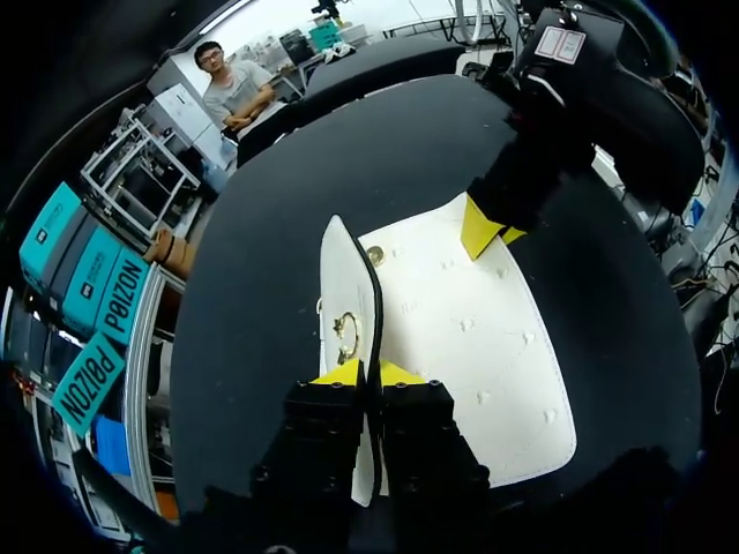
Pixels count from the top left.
which nearer point (214, 241) or point (158, 271)	point (214, 241)
depth order point (171, 277) vs point (412, 403) - farther	point (171, 277)
point (457, 154) camera range (centimetres)	27.6
range point (569, 307) to point (457, 154) (centimetres)	23.0
straight-line distance point (171, 277) to point (412, 403) (centimetres)	105.9
point (291, 134) distance from lens (centimetres)	57.1
point (214, 241) / point (291, 134) distance (centimetres)	36.4
